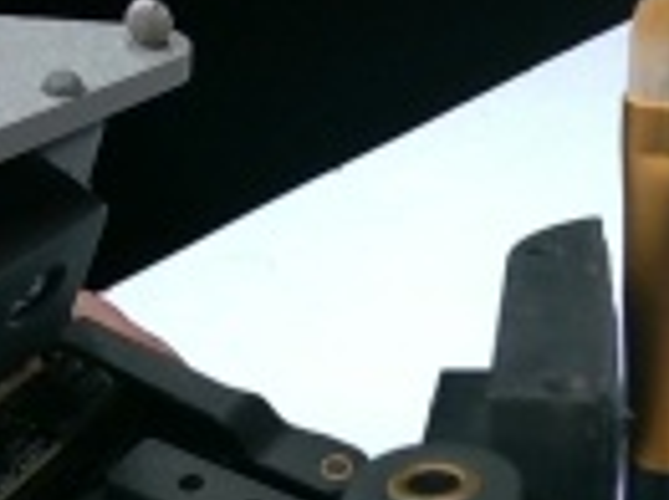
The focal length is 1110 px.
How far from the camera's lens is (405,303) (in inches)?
17.88

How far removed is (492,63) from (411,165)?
103.0 centimetres

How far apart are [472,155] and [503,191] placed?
45mm

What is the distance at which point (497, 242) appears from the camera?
0.472 meters

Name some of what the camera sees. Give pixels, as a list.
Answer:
- gold ferrule [666, 298]

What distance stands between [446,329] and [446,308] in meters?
0.016

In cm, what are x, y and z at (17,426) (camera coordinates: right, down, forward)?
(-4.0, 2.3, 15.7)

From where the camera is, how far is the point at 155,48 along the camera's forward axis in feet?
0.464

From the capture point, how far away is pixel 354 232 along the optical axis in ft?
1.706

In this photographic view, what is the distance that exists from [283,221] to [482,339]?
165mm

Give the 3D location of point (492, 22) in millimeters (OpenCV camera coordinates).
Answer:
(221, -315, 1531)

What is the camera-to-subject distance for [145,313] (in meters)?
0.517

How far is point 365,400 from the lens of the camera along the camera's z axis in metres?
0.407

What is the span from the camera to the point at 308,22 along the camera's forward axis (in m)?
1.366

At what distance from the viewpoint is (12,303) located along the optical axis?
5.48 inches
